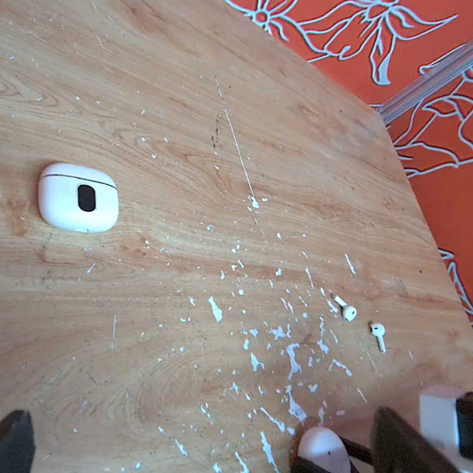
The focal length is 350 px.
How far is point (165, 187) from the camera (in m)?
0.317
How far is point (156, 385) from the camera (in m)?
0.237
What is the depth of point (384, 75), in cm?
80.9
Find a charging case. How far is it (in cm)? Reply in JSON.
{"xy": [76, 193], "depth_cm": 23.2}
